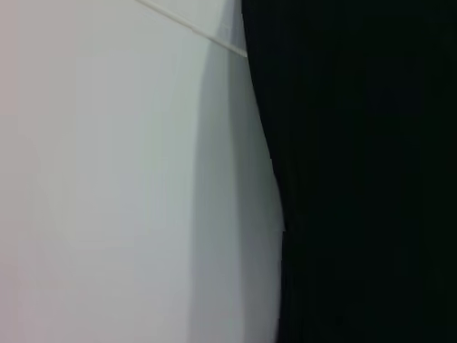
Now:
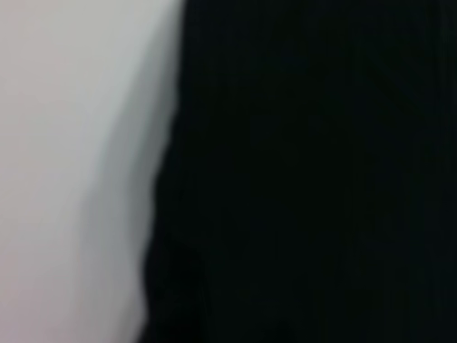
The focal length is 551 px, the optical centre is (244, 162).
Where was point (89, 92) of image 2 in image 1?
[186, 214]
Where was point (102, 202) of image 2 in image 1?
[219, 313]
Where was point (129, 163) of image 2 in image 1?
[233, 270]
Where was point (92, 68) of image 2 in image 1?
[184, 192]
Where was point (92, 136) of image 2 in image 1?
[198, 254]
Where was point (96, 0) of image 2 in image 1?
[174, 131]
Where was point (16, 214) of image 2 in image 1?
out of view
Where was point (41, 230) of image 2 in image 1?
out of view
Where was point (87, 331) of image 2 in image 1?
out of view
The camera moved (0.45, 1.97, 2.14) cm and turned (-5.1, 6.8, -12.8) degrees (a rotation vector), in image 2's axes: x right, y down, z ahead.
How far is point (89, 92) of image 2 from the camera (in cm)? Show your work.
Same point in image 1: (186, 214)
Lens distortion: small
Without the rotation = (186, 214) rotated by (5.1, -6.8, 12.8) degrees = (115, 144)
Disparity in y = 144 - 92 = 52 px
Pixels from centre = 144 - 162 = -18 px
Depth = (focal length * move down - pixels from centre * move ahead) / disparity = (551 * 1.97 - (-18) * 2.14) / 52 = (1085.47 - (-38.52)) / 52 = 1123.99 / 52 = 21.6 cm
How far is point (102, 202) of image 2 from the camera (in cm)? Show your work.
Same point in image 1: (219, 313)
Lens distortion: small
Without the rotation = (219, 313) rotated by (5.1, -6.8, 12.8) degrees = (127, 247)
Disparity in y = 247 - 202 = 45 px
Pixels from centre = 247 - 162 = 85 px
Depth = (focal length * move down - pixels from centre * move ahead) / disparity = (551 * 1.97 - 85 * 2.14) / 45 = (1085.47 - 181.9) / 45 = 903.57 / 45 = 20.1 cm
